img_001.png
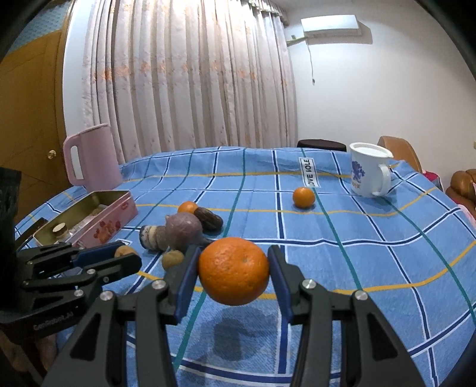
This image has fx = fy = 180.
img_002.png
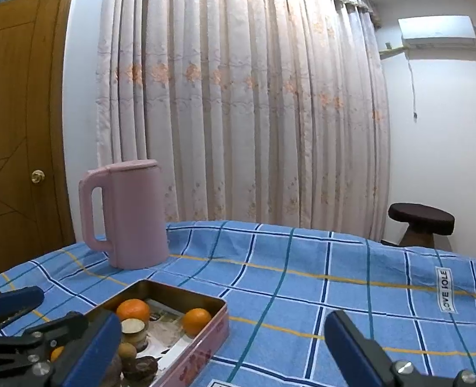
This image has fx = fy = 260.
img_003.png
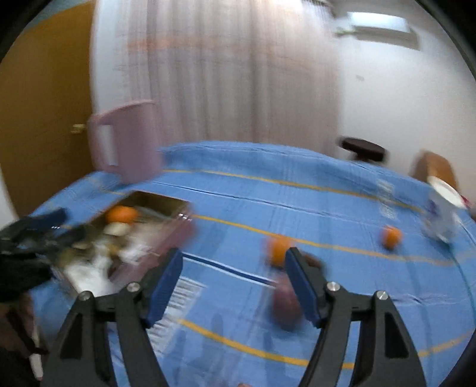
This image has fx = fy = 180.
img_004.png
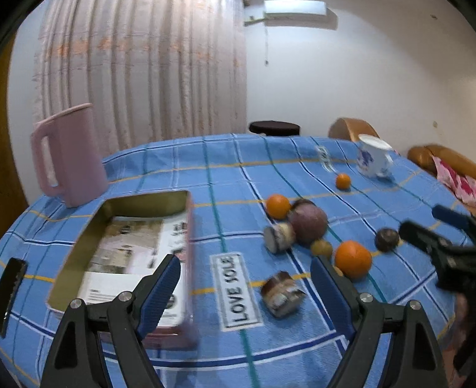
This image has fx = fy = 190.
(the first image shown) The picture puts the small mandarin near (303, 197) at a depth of 0.282 m.
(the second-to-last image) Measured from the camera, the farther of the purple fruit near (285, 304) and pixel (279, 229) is pixel (279, 229).
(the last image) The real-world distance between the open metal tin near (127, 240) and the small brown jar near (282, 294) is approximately 0.219 m.
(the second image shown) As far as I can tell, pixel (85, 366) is 0.063 m from the camera.
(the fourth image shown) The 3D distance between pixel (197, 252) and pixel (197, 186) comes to 0.175 m.
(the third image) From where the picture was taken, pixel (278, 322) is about 0.143 m away.
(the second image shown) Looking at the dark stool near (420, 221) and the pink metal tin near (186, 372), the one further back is the dark stool.
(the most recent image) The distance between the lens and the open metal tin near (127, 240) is 0.236 m.
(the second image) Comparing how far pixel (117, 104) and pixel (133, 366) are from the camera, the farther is pixel (117, 104).
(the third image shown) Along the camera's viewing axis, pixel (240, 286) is 0.183 m out.
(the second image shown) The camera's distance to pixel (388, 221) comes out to 2.346 m.
